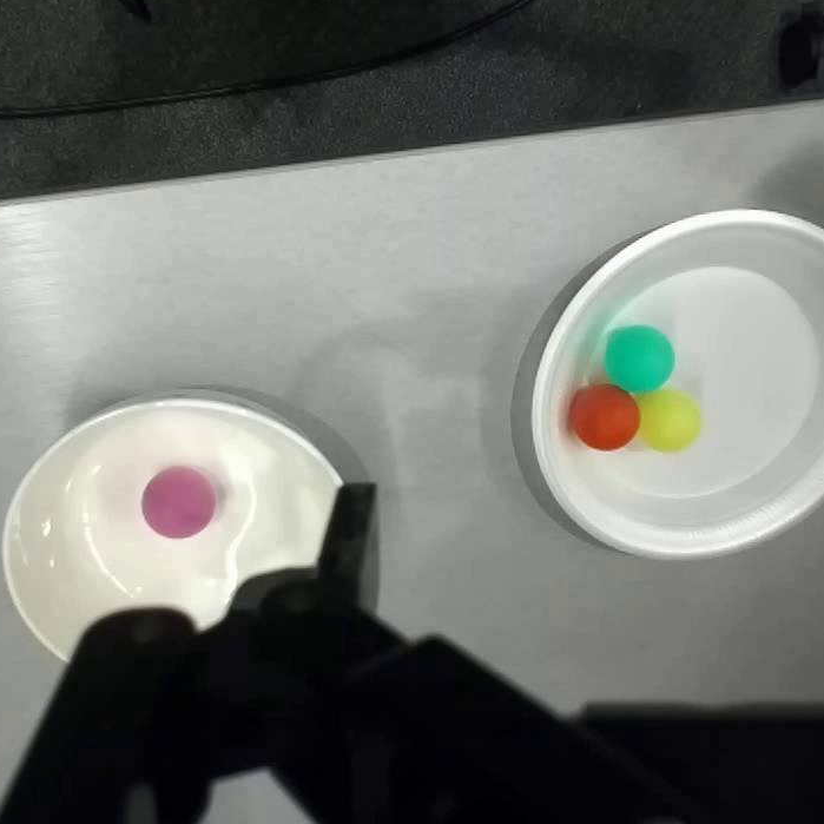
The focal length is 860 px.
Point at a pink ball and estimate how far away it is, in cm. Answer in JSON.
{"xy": [179, 501], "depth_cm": 47.1}
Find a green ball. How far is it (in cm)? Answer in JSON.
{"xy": [640, 358], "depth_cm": 49.4}
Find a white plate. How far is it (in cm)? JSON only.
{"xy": [750, 382], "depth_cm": 54.0}
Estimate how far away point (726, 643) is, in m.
0.62
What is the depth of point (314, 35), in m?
1.09
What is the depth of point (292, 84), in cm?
110.6
